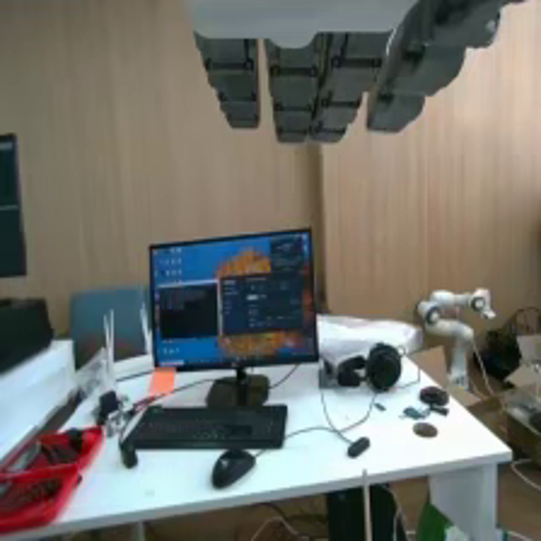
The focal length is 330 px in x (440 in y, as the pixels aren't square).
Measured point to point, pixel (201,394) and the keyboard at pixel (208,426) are 0.204 m apart.
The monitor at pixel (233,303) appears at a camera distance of 1.082 m.
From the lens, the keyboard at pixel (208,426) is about 0.929 m away.
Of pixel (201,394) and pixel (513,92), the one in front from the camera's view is pixel (201,394).
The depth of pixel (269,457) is 0.811 m.
